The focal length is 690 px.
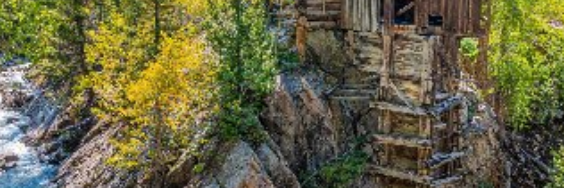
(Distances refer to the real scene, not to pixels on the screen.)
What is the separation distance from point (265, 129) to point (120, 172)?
5.43m

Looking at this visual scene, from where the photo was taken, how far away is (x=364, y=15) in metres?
25.1

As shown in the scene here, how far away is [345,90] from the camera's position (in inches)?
974

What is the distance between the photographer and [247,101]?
69.5ft

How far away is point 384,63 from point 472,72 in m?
7.81

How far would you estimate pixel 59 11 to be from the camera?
28.5m

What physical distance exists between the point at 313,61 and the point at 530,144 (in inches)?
483

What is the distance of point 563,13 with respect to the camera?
3457cm

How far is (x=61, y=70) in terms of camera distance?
96.7 feet

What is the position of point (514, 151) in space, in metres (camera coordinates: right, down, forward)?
(10.16, 2.49, 30.57)

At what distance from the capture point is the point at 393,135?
23523 mm

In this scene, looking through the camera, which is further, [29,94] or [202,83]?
[29,94]

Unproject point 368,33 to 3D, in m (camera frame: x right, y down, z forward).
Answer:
(3.16, -2.23, 25.36)

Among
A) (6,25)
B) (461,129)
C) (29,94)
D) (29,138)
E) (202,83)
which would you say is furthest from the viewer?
(29,94)

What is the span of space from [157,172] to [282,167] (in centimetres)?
392

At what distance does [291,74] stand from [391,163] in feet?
15.2

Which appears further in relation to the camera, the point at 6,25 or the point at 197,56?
the point at 197,56

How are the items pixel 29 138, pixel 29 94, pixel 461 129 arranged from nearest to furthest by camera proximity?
pixel 461 129
pixel 29 138
pixel 29 94

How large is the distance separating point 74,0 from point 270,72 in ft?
38.2

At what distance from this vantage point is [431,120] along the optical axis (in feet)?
76.4

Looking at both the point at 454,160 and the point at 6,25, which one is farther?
the point at 454,160

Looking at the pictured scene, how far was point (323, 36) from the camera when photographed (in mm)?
25976

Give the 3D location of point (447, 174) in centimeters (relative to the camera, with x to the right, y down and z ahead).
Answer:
(578, 281, 2453)
